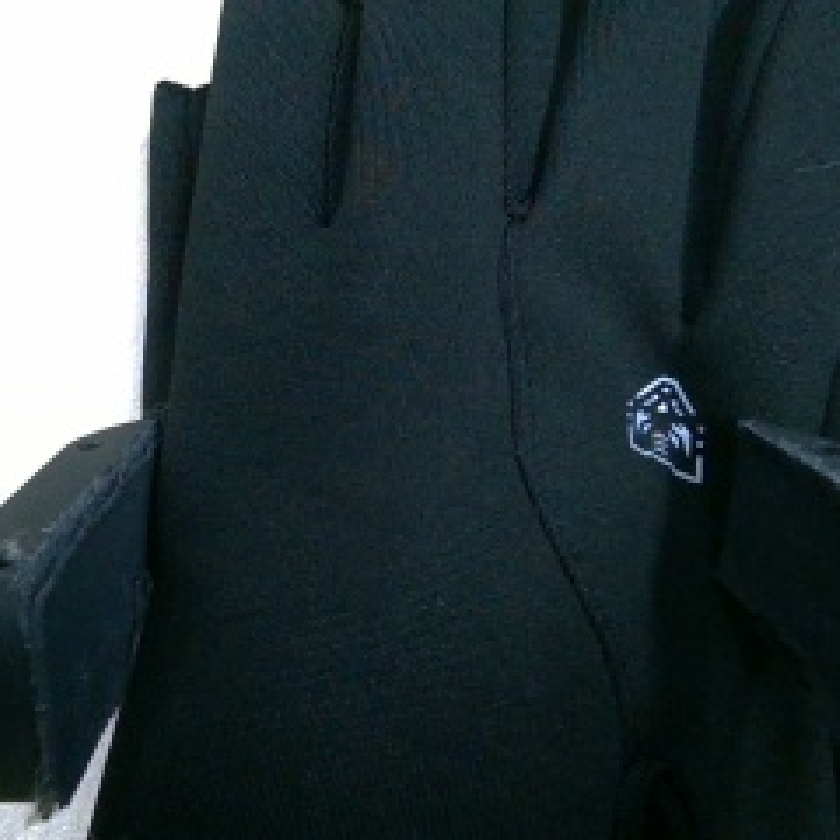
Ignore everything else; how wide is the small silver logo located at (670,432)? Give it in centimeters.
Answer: I'd say 1.1 centimeters.
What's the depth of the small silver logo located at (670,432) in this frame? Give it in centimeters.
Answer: I'd estimate 10.4 centimeters.
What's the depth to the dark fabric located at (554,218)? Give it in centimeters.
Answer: Roughly 10.9 centimeters.
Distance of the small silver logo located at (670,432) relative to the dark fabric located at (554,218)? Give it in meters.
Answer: My estimate is 0.034 meters.
